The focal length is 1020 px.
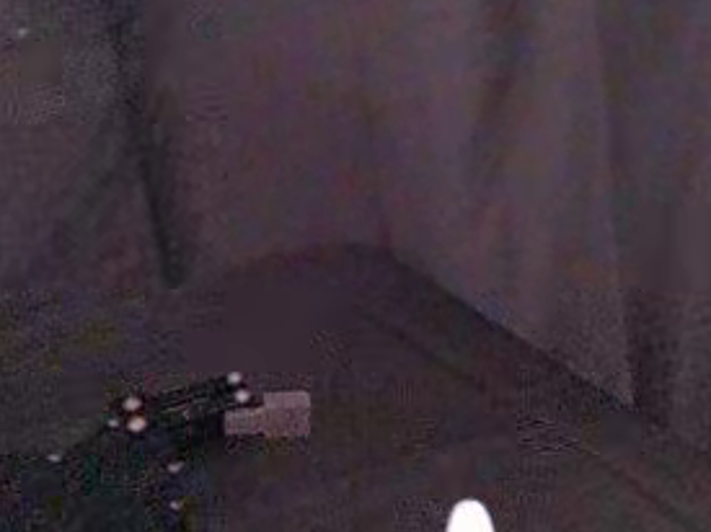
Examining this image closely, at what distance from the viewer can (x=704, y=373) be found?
2.948 feet

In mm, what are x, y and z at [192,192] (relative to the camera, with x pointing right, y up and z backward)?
(-130, 59, -824)

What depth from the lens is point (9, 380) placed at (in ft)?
2.386

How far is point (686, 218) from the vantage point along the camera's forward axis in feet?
2.781

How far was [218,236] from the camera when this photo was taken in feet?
2.785

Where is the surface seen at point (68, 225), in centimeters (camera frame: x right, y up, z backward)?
(-21.9, 3.1, -78.7)

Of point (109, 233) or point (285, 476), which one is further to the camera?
point (109, 233)

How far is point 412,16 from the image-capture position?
0.804 m

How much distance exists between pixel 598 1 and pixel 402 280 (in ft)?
0.896

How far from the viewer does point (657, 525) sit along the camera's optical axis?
0.501m

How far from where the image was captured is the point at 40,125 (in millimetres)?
748

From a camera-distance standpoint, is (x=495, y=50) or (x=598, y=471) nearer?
(x=598, y=471)

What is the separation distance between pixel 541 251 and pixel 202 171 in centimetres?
30.2

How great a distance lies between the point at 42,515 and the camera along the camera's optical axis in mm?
358

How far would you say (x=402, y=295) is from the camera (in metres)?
0.782

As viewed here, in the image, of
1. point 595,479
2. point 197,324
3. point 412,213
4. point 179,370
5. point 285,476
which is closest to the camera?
point 595,479

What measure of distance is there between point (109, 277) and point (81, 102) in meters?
0.146

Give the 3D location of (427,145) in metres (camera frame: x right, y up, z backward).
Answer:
(0.061, 0.101, -0.853)

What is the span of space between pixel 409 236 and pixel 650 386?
26.3 cm

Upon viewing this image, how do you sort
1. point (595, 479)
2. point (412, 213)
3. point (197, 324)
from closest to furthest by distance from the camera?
point (595, 479)
point (197, 324)
point (412, 213)

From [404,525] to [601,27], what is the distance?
46.9 centimetres

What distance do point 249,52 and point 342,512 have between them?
1.288ft
